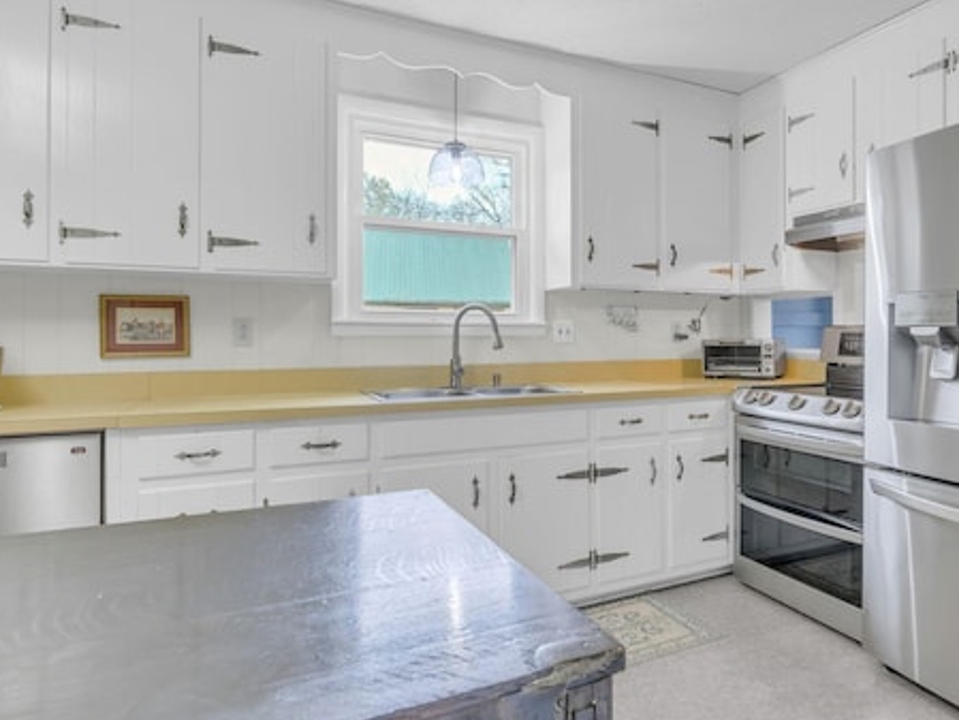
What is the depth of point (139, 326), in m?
2.59
